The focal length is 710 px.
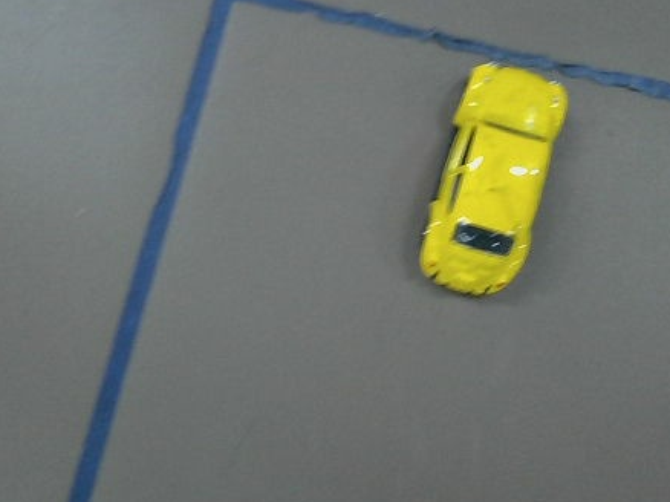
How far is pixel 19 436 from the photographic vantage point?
0.324 meters

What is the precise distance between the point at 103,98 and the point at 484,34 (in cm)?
19.3

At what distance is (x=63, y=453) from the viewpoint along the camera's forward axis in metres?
0.324

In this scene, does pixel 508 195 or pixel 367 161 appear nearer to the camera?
pixel 508 195

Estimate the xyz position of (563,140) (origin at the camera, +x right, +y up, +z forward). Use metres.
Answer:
(0.113, 0.055, 0.352)

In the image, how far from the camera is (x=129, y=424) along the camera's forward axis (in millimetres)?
327

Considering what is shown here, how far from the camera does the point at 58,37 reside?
347mm

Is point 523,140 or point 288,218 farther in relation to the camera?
point 288,218

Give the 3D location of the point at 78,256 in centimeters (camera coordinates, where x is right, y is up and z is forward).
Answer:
(-12.2, -0.3, 33.5)

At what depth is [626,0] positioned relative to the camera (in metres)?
0.362

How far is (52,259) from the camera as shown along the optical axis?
1.096 feet

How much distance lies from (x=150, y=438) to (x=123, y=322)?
5.5 centimetres

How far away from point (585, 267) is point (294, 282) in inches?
5.49

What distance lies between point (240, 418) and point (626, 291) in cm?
19.2

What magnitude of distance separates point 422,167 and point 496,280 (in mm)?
66

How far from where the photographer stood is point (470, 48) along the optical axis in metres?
0.356

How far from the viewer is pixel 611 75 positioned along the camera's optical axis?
357 mm

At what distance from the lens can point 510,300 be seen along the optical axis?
0.342 meters

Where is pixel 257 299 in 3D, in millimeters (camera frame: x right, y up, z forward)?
(-37, -23, 337)

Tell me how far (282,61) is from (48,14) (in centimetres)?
12.0
